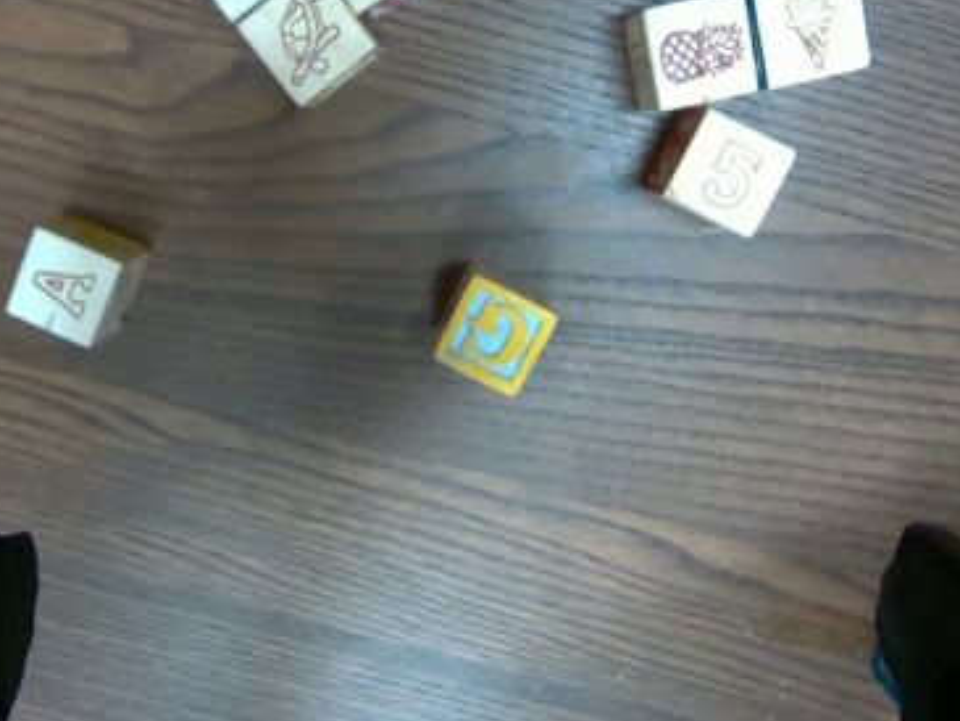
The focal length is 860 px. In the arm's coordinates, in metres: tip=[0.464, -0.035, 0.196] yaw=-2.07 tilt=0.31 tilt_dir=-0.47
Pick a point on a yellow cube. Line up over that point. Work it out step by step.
Yellow cube: pixel (501, 324)
Where the gripper would land: (426, 282)
Offset right in the picture ≈ 0.024 m
Offset up in the picture ≈ -0.008 m
Picture right, in the arm's axes = (cos(yaw), sin(yaw)) = (cos(-2.07), sin(-2.07)) = (-0.479, -0.878)
Picture up, in the arm's axes = (-sin(yaw), cos(yaw)) = (0.878, -0.479)
Move = offset right · picture right + offset up · picture up = 0.024 · (-0.479, -0.878) + (-0.008) · (0.878, -0.479) = (-0.019, -0.017) m
Goal = tip + move = (0.464, -0.035) + (-0.019, -0.017) = (0.445, -0.052) m
Length of the move = √((-0.019)² + (-0.017)²) = 0.025 m
Lined up before the move (within 0.02 m)? 0.025 ≥ 0.02, so no
